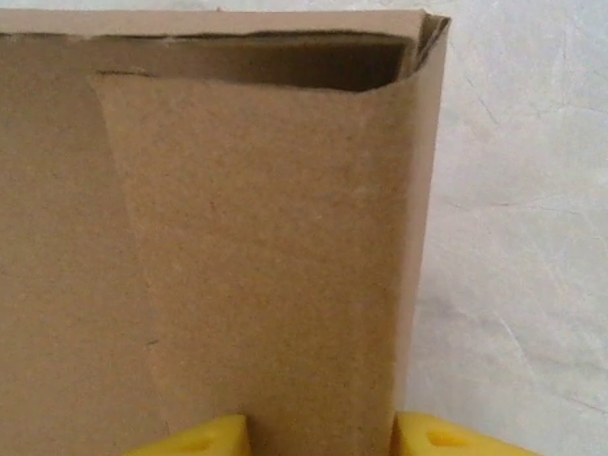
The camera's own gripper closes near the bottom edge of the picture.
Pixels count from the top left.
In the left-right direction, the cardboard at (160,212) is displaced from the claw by 1.0 inches left.
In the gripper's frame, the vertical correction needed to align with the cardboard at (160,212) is 1.7 inches up.
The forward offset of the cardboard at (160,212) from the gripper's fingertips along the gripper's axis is 0.2 inches.
